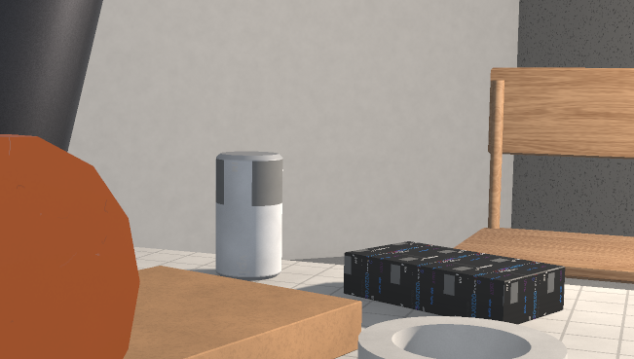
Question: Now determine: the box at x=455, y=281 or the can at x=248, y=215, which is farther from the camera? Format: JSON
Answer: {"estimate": "can"}

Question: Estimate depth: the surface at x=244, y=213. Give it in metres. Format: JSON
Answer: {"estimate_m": 0.877}

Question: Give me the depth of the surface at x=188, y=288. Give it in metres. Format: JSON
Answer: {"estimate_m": 0.688}

